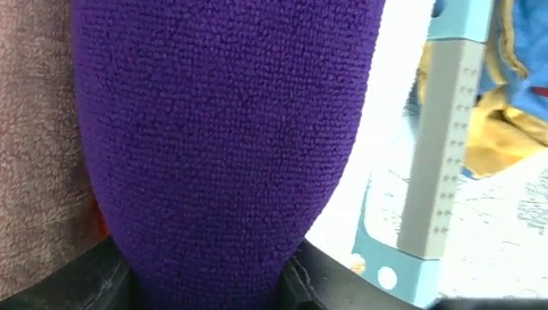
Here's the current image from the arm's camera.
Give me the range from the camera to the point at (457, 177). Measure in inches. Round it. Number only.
7
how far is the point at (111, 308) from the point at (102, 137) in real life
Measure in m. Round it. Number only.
0.03
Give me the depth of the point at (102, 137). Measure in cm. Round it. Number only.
9
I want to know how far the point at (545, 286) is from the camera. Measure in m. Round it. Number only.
0.41
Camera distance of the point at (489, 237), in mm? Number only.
355
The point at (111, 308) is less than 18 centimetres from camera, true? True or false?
True
